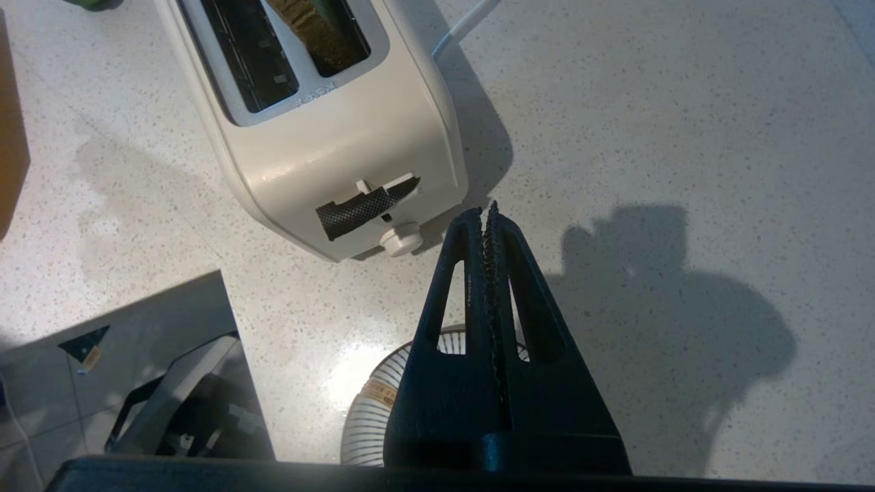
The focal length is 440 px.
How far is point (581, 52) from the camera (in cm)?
40.3
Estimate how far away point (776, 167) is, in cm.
37.1
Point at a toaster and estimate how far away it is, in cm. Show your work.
Pixel: (335, 141)
Edge pixels: (215, 152), (435, 65)
Apparent size = √((435 - 215)² + (152 - 65)²) = 237 px
True size ≈ 12.2 cm
Distance = focal length · true size / apparent size = 440 · 12.2 / 237 = 22.6 cm
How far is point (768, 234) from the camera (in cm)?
36.1
